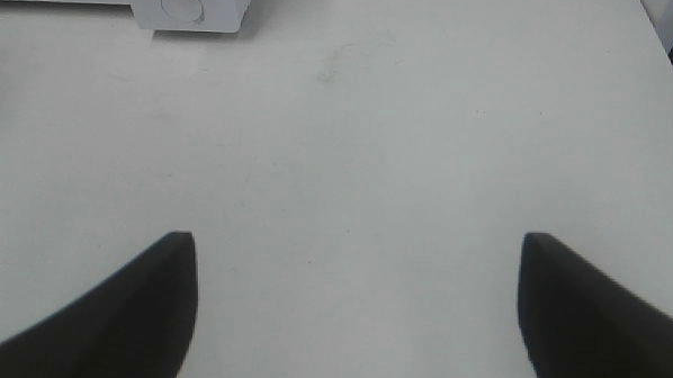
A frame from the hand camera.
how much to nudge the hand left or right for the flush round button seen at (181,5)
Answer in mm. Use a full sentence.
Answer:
The TCP must translate sideways to align with the flush round button seen at (181,5), by 148 millimeters left.
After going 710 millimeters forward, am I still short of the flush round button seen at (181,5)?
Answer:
no
